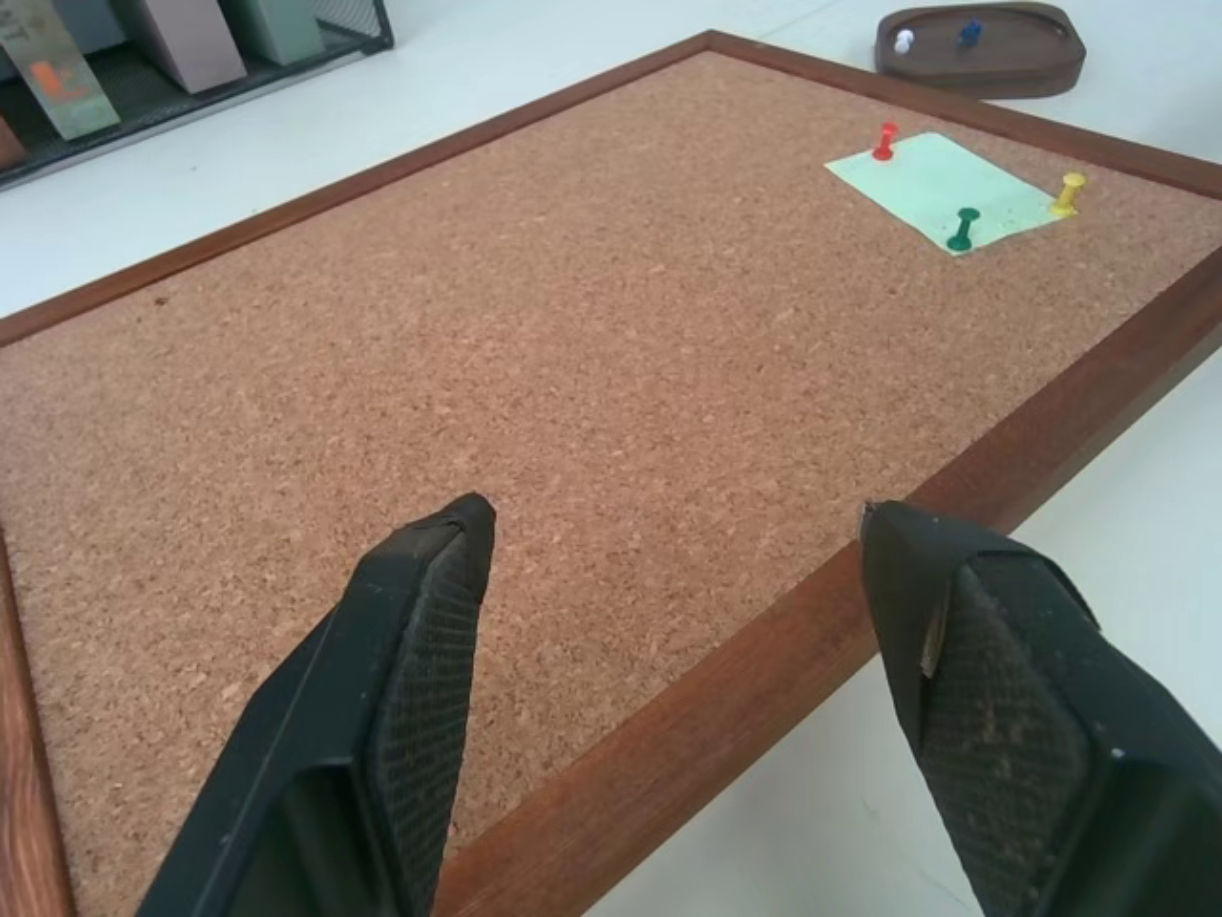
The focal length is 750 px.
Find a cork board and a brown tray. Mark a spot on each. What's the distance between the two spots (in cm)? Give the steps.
Cork board: at (631, 323), depth ~ 22.7 cm
Brown tray: at (1028, 56), depth ~ 33.7 cm
Difference across the image ~ 23.4 cm
Depth difference = 33.7 - 22.7 = 11.0 cm
Distance = sqrt(difference across the image**2 + depth difference**2) = sqrt(23.4**2 + 11.0**2) = 25.9 cm
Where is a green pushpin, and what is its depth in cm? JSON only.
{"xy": [957, 243], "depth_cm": 23.4}
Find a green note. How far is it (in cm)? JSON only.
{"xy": [936, 176], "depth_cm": 26.6}
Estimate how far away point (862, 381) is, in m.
0.198
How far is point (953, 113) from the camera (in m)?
0.298
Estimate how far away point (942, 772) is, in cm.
7.9
